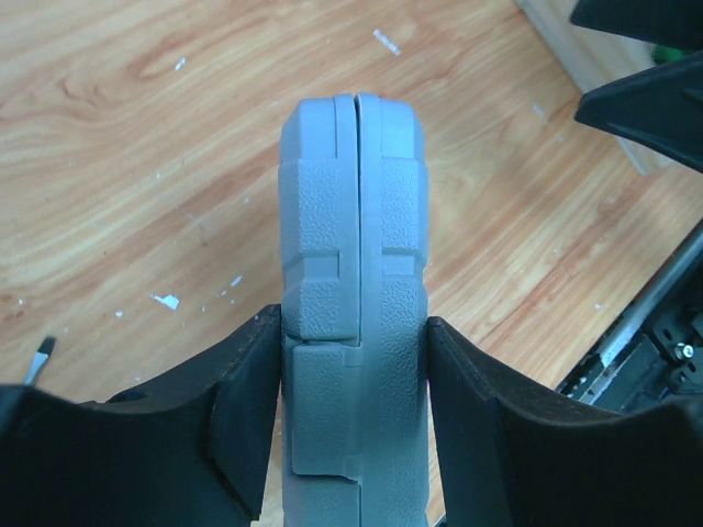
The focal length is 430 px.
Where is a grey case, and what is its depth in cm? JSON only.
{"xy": [353, 172], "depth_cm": 12.8}
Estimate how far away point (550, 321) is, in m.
0.34
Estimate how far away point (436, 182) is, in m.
0.33
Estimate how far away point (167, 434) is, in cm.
5.1
